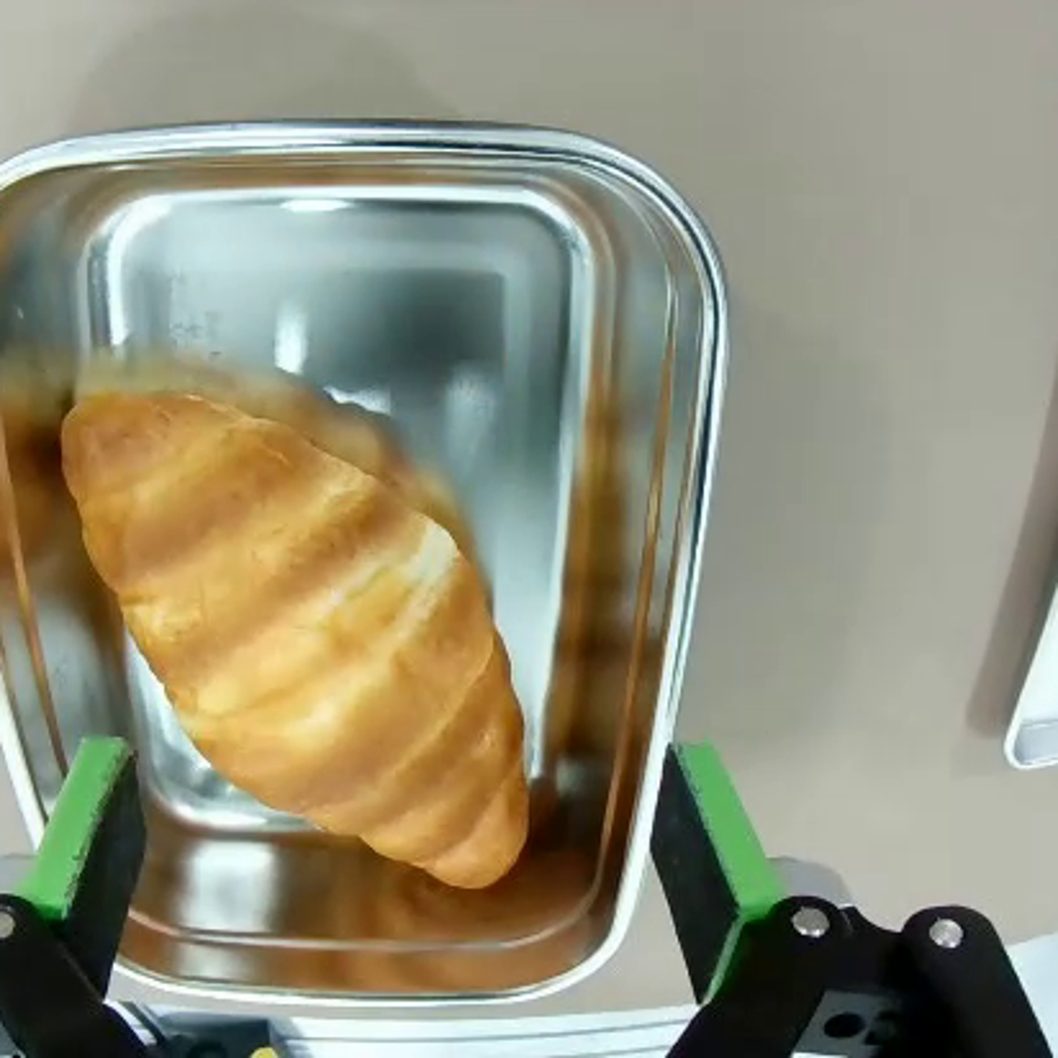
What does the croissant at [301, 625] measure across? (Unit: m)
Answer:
About 0.068 meters.
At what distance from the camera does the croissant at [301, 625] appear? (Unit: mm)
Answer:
It's 174 millimeters away.
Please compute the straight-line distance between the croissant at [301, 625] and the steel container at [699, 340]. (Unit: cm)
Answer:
Looks like 8.9 centimeters.
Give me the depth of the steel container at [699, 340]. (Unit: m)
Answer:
I'd say 0.135 meters.
